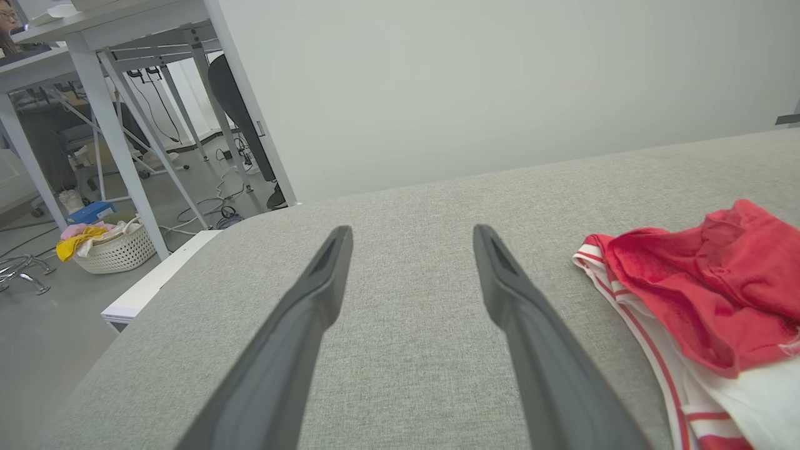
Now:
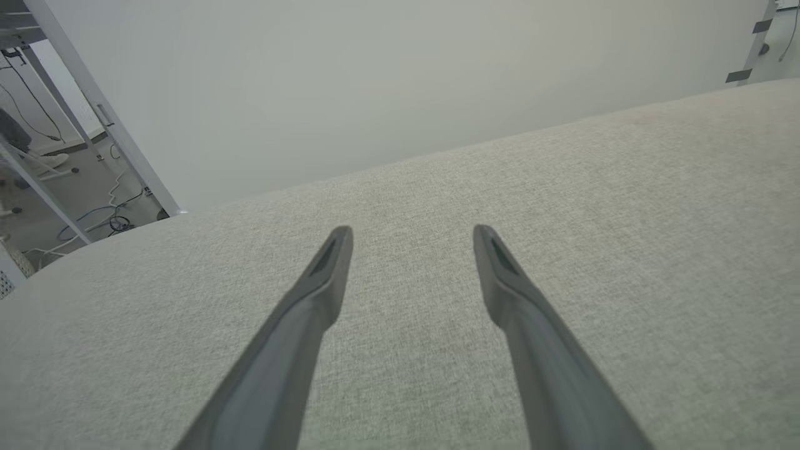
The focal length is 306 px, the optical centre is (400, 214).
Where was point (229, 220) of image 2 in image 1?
[363, 204]
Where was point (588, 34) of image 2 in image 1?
[637, 81]
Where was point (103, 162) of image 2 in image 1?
[208, 163]
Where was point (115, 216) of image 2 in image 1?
[224, 206]
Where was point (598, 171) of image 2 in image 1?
[616, 188]
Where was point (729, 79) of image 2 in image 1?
[778, 121]
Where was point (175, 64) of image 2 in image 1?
[315, 97]
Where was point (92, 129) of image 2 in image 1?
[202, 133]
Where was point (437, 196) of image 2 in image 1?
[503, 197]
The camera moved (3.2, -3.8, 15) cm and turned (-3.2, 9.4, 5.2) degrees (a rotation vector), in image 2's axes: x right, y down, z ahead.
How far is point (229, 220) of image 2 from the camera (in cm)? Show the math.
Match in image 1: (363, 204)
Lens distortion: small
Without the rotation = (363, 204) rotated by (3.2, -9.4, -5.2) degrees = (309, 192)
Shift in x = 309 − 229 = 80 px
Pixels from centre = 309 − 400 = -91 px
Depth = (focal length × move right − pixels from centre × move ahead) / shift = (306 × 3.2 − (-91) × 15) / 80 = (979.2 − (-1365)) / 80 = 2344.2 / 80 = 29.3 cm
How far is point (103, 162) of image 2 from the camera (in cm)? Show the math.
Match in image 1: (208, 163)
Lens distortion: too large to triangulate
Depth by eye ≈ 179.3 cm
